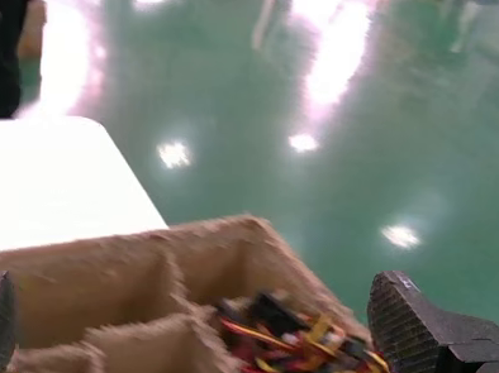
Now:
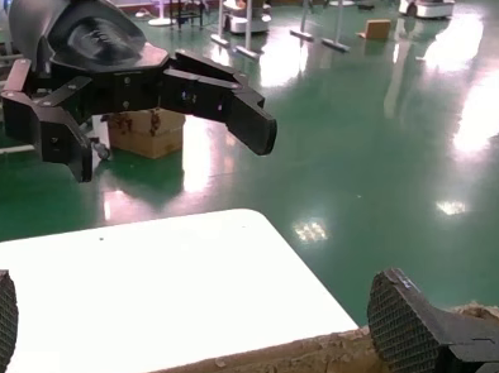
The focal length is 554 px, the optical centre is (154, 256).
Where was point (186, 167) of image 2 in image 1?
[43, 73]
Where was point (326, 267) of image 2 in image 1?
[179, 189]
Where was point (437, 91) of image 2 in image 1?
[300, 29]
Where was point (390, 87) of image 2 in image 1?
[259, 19]
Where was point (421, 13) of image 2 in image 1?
out of view
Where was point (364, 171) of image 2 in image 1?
[222, 98]
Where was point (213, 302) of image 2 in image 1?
[40, 209]
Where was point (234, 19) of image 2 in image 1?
out of view
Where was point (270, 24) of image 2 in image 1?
out of view
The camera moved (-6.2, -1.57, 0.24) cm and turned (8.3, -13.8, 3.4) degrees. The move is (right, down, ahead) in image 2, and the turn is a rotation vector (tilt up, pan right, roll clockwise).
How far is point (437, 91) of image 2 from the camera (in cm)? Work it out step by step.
Match in image 1: (300, 29)
Lens distortion: small
Corrected for the turn = (300, 29) rotated by (-8.3, 13.8, -3.4) degrees = (431, 89)
Disparity in x = 431 − 437 = -6 px, too small to triangulate
Depth ≈ 399.0 cm
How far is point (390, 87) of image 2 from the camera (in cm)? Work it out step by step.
Match in image 1: (259, 19)
Lens distortion: small
Corrected for the turn = (259, 19) rotated by (-8.3, 13.8, -3.4) degrees = (384, 86)
Disparity in x = 384 − 390 = -6 px, too small to triangulate
Depth ≈ 410.5 cm
